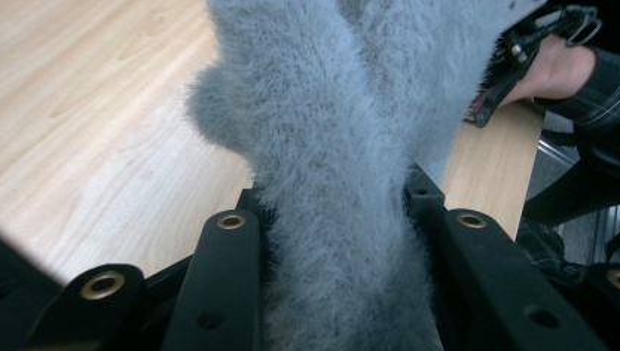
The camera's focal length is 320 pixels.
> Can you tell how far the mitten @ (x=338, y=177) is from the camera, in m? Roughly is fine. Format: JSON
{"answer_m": 0.08}
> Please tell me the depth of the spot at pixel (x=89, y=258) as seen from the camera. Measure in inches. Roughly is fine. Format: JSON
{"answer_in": 9}
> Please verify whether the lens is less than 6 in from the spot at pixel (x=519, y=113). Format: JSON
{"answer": false}
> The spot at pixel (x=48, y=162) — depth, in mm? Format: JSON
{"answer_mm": 254}
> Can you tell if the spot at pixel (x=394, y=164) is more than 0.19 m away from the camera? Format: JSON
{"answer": false}
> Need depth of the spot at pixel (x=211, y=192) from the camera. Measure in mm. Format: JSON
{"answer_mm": 273}
